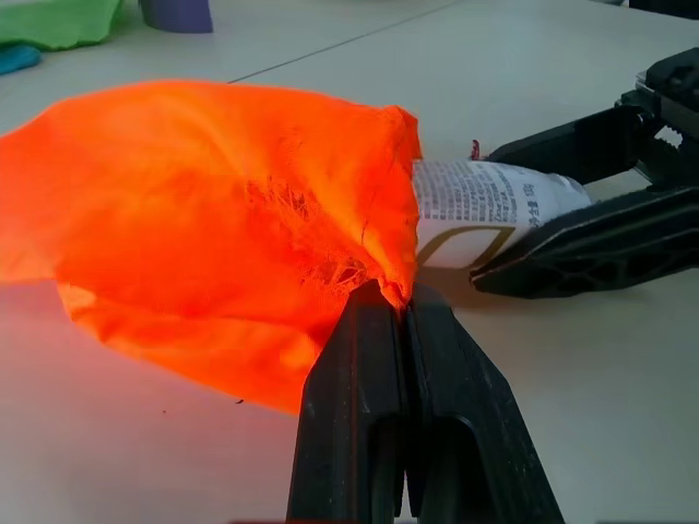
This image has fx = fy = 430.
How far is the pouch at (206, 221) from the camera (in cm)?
12.8
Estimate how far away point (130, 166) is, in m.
0.134
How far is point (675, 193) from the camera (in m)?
0.114
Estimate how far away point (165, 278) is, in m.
0.122
